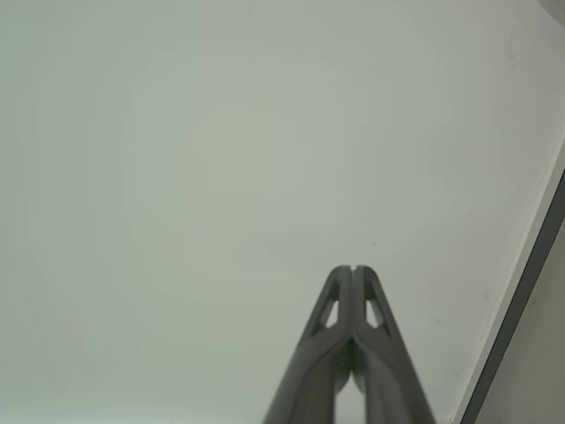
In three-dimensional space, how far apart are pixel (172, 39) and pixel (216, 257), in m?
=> That's roughly 0.384m.
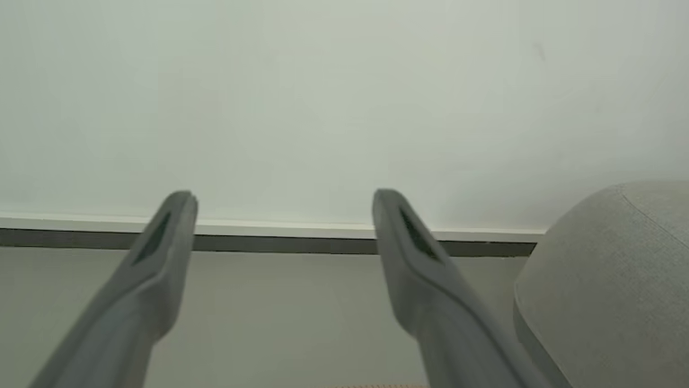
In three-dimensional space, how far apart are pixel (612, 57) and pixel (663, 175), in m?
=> That's roughly 0.340m.
